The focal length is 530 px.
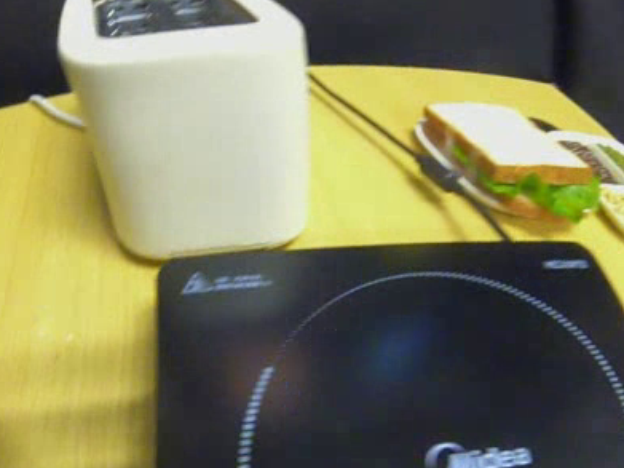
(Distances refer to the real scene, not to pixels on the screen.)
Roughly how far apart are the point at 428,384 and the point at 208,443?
0.338ft

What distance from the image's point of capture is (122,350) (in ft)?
0.899

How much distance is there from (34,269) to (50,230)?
4.5 centimetres

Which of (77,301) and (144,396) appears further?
(77,301)

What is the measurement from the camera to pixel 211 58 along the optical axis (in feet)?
0.767

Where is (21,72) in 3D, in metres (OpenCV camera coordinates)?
(-0.339, -0.258, 0.576)

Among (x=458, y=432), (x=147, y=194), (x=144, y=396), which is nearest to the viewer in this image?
(x=458, y=432)

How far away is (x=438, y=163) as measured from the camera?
39.8cm

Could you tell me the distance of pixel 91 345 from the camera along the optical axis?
0.274 meters

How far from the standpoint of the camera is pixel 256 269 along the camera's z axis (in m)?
0.268

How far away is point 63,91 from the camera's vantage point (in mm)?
622

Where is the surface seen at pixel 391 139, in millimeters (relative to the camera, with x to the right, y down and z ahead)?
(77, -92, 442)

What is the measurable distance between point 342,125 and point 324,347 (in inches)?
11.93

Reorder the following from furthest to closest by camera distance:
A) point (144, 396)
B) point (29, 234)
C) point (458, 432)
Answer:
point (29, 234)
point (144, 396)
point (458, 432)

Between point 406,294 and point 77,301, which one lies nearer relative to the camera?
point 406,294

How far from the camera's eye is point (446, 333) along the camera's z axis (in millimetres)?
243

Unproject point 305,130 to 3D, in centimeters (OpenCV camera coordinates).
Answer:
(0.1, -6.6, 29.7)

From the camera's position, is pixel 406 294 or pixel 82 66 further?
pixel 406 294

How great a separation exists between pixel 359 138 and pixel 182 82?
25.3cm

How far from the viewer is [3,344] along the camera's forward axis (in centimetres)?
26.6

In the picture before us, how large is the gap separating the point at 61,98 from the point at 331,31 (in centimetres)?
39.2

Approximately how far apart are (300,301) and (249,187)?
8.5cm

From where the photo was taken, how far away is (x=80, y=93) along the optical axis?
24.1cm
